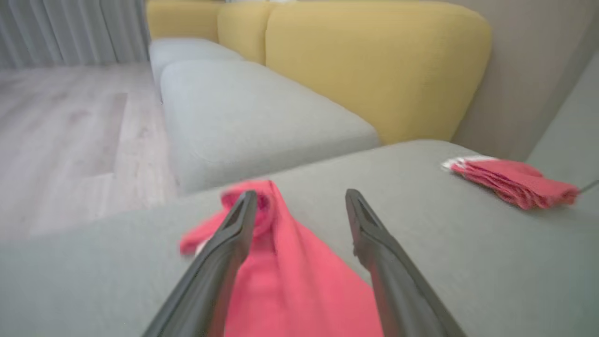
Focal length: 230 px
Depth of the surface at (492, 98) from the viewer, in mm? A rough figure will do.
719
how far apart the surface at (147, 283) and the surface at (486, 174)
Give it in mm. A rough figure will do.
504
What's the camera-distance offset of the surface at (66, 191) beyond the surface at (548, 67), in mm? A rough figure will do.
256
What's the camera depth reading for the surface at (486, 174), in mm? A rough figure will do.
380
Report the depth value at the surface at (147, 283). Give it in mm. A rough figure will do.
208
Need depth of the surface at (293, 69) from the camera. Give it in mm. A rough figure will do.
1175
